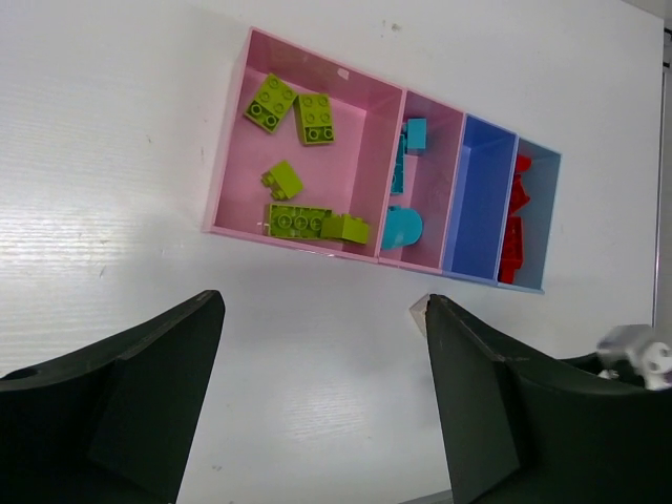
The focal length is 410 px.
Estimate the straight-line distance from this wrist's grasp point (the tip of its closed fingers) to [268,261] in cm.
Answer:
26.4

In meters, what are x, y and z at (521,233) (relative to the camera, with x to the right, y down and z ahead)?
(0.221, -0.027, 0.491)

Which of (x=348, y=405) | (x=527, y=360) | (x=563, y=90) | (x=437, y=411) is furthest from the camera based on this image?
(x=563, y=90)

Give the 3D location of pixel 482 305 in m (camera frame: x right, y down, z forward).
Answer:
(0.187, 0.063, 0.525)

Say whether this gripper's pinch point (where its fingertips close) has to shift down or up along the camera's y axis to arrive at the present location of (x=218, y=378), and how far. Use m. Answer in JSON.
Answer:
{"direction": "down", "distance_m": 0.100}

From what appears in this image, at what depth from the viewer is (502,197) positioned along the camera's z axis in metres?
0.45

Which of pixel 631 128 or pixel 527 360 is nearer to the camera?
pixel 527 360

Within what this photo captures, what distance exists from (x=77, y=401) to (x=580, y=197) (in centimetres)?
67.4

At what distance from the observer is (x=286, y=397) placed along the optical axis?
418 mm

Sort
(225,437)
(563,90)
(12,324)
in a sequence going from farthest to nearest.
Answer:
(563,90) → (225,437) → (12,324)

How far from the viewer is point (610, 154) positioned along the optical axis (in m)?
0.62

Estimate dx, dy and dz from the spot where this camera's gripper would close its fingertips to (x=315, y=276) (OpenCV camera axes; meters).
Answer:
(-0.015, 0.005, 0.278)

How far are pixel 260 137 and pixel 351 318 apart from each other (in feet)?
0.68

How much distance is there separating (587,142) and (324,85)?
432 mm

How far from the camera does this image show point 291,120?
1.336 feet

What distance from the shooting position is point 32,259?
32.5 centimetres

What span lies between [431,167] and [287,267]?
0.19m

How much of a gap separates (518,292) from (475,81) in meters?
0.28

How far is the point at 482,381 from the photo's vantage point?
3.47 inches

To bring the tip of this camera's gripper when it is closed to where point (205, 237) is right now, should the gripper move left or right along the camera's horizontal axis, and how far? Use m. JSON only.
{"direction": "left", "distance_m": 0.115}

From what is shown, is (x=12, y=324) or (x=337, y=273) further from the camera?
(x=337, y=273)

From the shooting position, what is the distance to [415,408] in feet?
1.59

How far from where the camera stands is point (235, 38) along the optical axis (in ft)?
1.27

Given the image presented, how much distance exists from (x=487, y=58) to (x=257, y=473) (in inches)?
21.64

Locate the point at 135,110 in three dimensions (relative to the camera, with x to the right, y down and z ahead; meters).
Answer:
(-0.173, -0.125, 0.353)

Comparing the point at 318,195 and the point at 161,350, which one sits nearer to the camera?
the point at 161,350

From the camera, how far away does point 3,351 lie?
319mm
